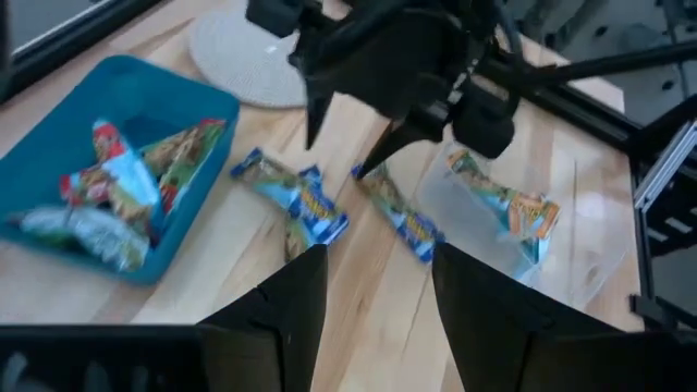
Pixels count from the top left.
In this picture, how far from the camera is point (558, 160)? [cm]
53.0 centimetres
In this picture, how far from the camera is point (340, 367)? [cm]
30.5 centimetres
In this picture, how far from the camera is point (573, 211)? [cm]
48.4 centimetres
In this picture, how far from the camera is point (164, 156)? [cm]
33.0 centimetres
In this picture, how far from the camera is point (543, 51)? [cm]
67.7 centimetres
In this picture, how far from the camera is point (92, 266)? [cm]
27.2 centimetres
